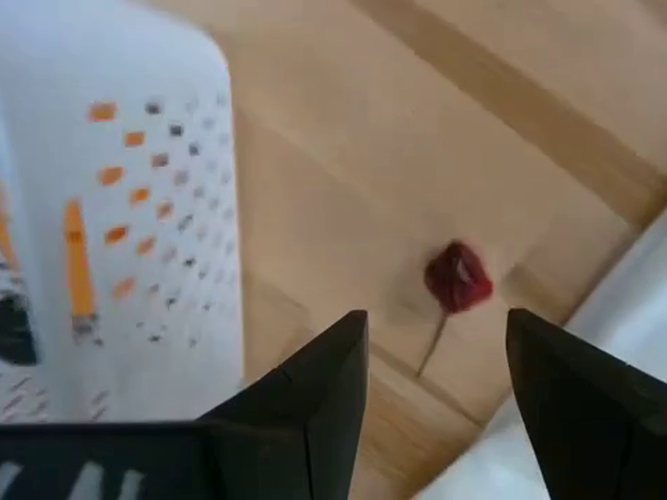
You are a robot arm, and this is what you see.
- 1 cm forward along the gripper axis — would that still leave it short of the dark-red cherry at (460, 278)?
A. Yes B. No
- A
